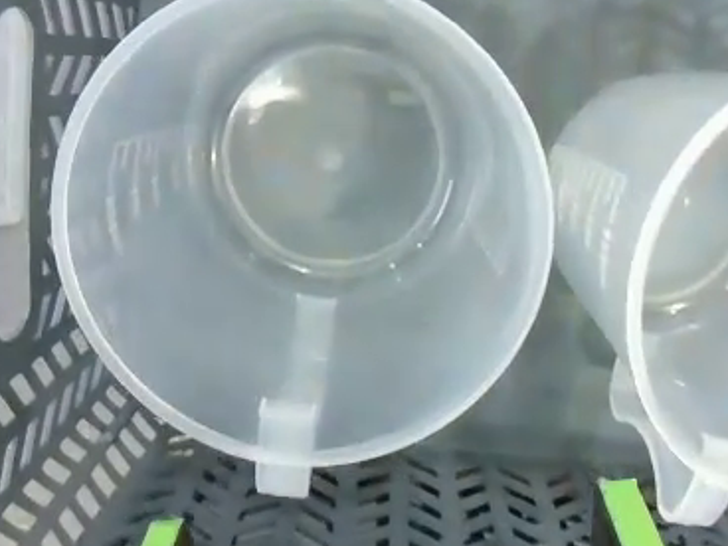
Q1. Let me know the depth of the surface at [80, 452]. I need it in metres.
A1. 0.216 m

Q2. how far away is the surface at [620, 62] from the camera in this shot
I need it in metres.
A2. 0.227 m

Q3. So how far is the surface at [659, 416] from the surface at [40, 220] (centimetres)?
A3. 16.0 cm

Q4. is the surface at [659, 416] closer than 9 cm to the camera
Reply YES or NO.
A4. NO

